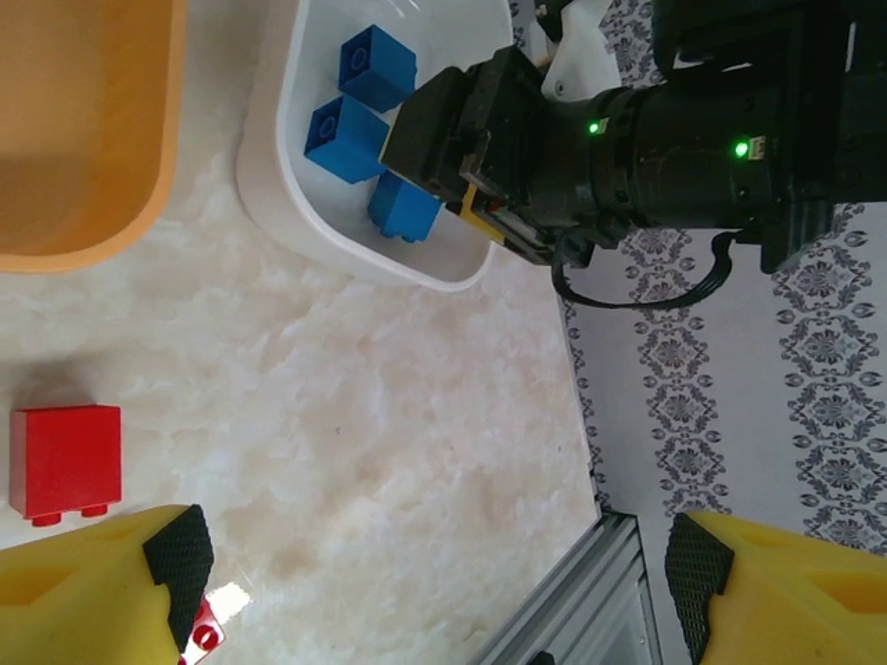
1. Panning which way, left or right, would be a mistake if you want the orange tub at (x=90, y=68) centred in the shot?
right
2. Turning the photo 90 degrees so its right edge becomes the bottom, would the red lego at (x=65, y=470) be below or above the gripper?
above
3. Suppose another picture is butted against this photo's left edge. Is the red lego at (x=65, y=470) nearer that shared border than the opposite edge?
yes
